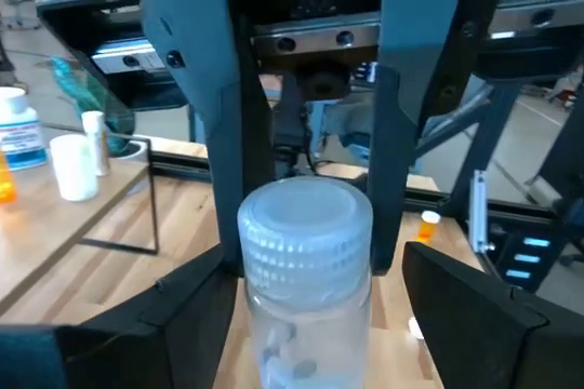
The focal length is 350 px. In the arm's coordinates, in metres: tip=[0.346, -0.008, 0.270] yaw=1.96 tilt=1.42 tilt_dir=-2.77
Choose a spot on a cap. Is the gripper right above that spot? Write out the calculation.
Cap: at (305, 249)
Where the gripper would land: (328, 258)
Error right in the image ≈ -0.010 m
Error up in the image ≈ -0.019 m (measured in the arm's xy plane; from this camera angle, the point appears above the landing spot)
Image right, in the arm's axes = (cos(yaw), sin(yaw)) = (cos(1.96), sin(1.96)) = (-0.379, 0.925)
Image up, in the arm's axes = (-sin(yaw), cos(yaw)) = (-0.925, -0.379)
Move = error right * image right + error up * image up = -0.010 * (-0.379, 0.925) + (-0.019) * (-0.925, -0.379) = (0.021, -0.002) m
New position = tip + move = (0.346, -0.008) + (0.021, -0.002) = (0.367, -0.010) m
Distance to move = sqrt(0.021^2 + (-0.002)^2) = 0.021 m
Lined up (within 0.02 m)? 0.021 >= 0.02, so no
